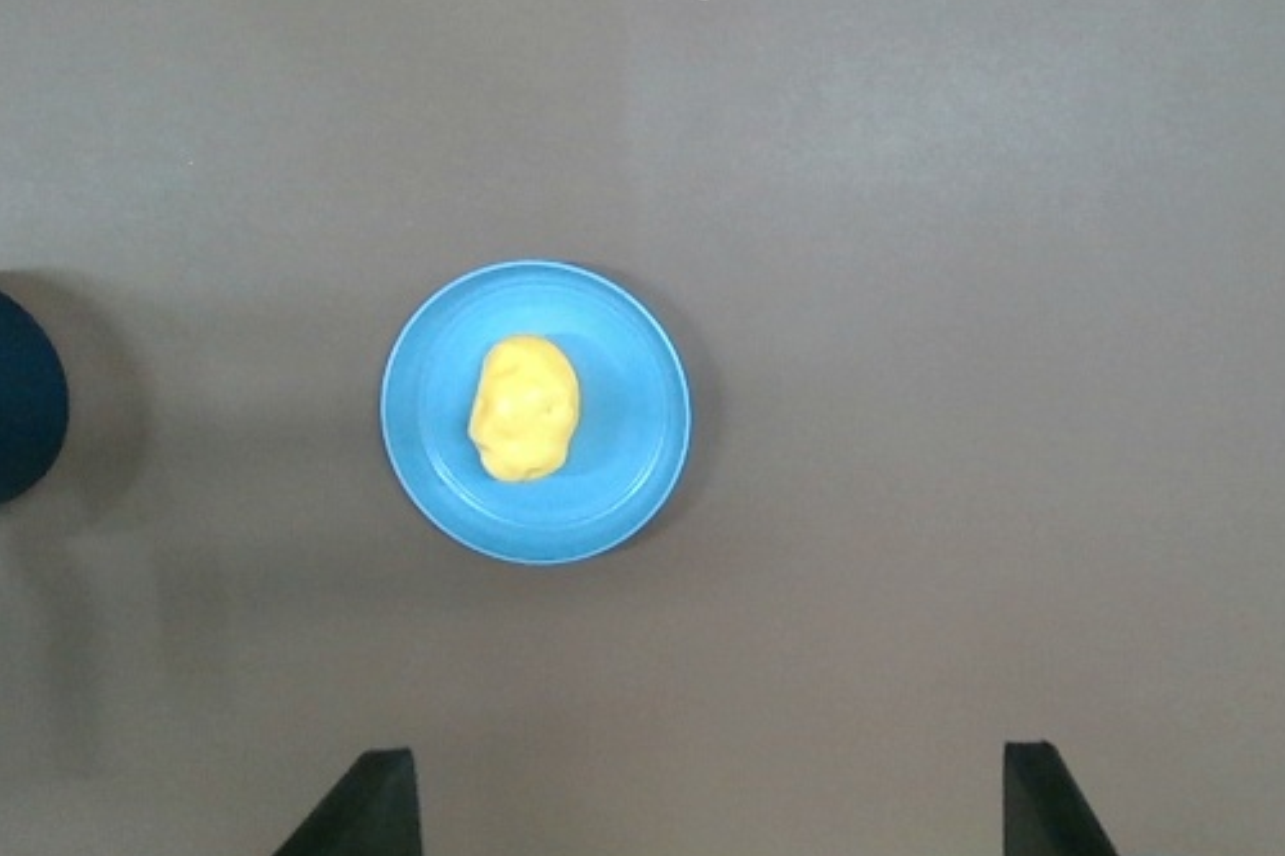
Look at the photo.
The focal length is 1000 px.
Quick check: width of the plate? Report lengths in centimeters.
20.3 cm

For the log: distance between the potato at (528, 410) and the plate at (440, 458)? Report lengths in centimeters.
10.0 cm

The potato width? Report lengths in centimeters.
6.4 cm

